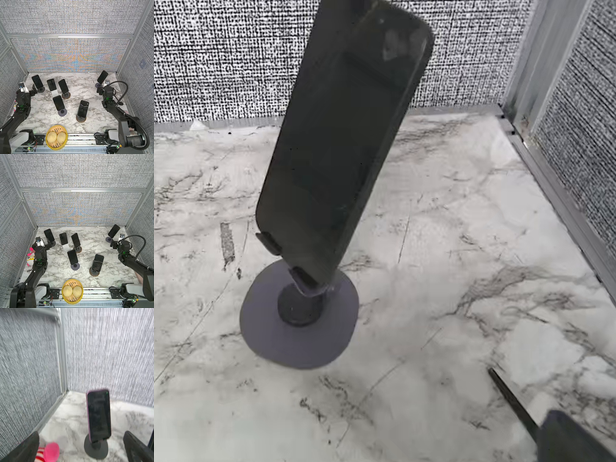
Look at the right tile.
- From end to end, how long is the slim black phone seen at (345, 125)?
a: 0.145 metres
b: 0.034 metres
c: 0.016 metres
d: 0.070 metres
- a: 0.145 metres
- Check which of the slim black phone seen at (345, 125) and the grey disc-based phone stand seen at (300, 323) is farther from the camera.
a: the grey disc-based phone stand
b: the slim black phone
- a: the grey disc-based phone stand
